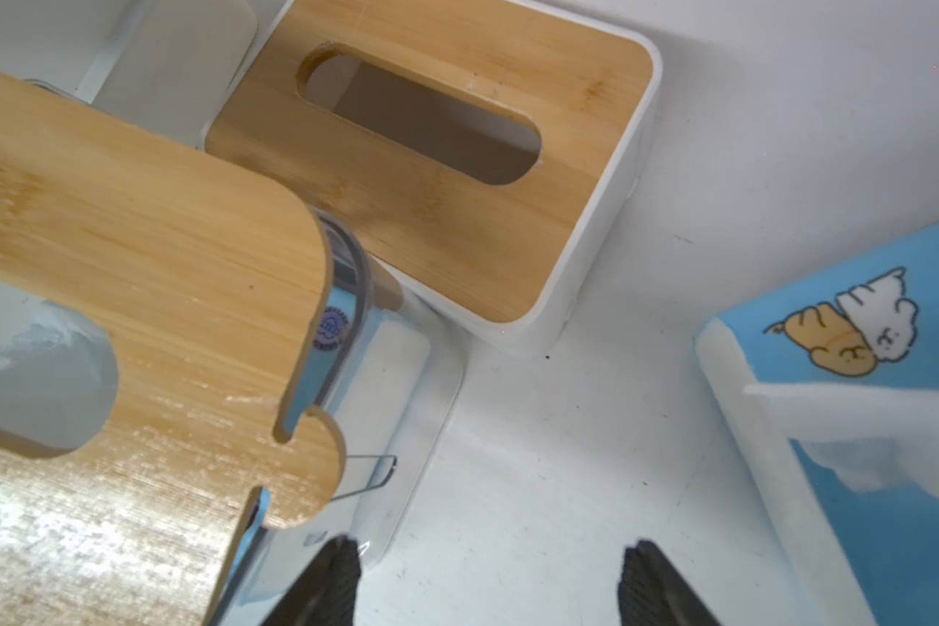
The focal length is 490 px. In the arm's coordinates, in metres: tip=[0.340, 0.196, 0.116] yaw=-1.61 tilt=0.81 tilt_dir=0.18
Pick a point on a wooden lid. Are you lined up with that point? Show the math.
Wooden lid: at (477, 237)
Spot straight below the gripper: (540, 512)
Gap right in the picture ≈ -0.015 m
Gap up in the picture ≈ 0.089 m
Picture right, in the arm's axes = (cos(yaw), sin(yaw)) = (cos(-1.61), sin(-1.61)) = (-0.039, -0.999)
Picture up, in the arm's axes = (-sin(yaw), cos(yaw)) = (0.999, -0.039)
Move = gap right * picture right + gap up * picture up = -0.015 * (-0.039, -0.999) + 0.089 * (0.999, -0.039) = (0.089, 0.012) m
New position = tip + move = (0.340, 0.196) + (0.089, 0.012) = (0.429, 0.208) m
Length of the move = sqrt(0.089^2 + 0.012^2) = 0.090 m
Lined up (within 0.02 m)? 0.090 >= 0.02, so no
